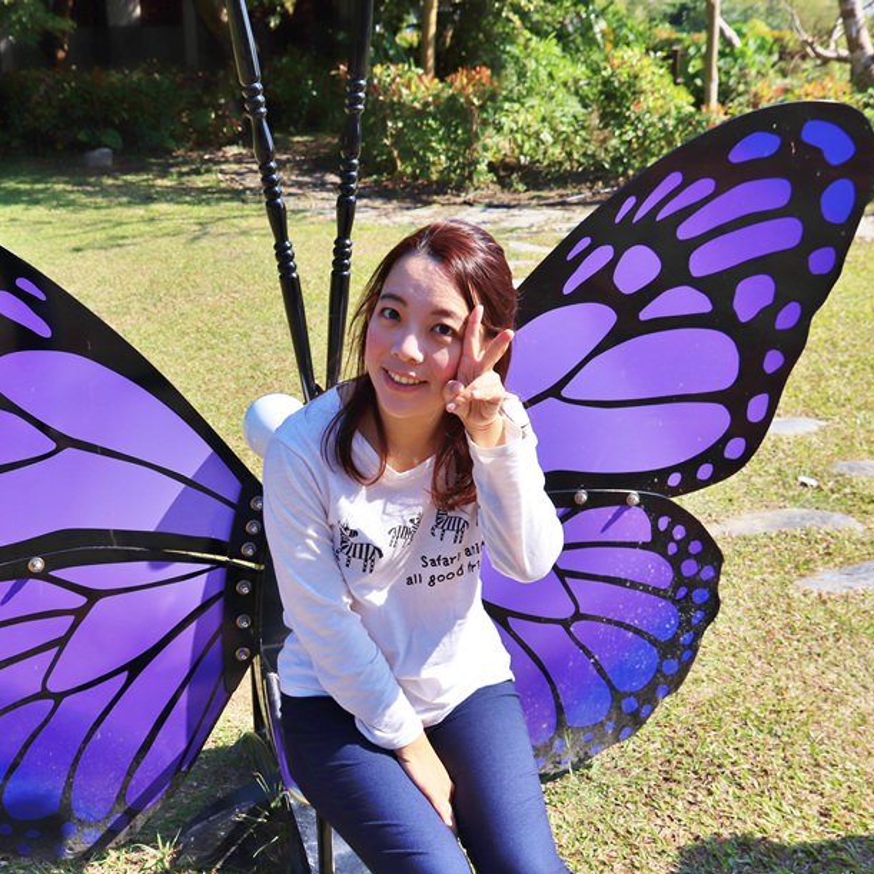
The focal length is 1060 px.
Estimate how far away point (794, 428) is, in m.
3.98
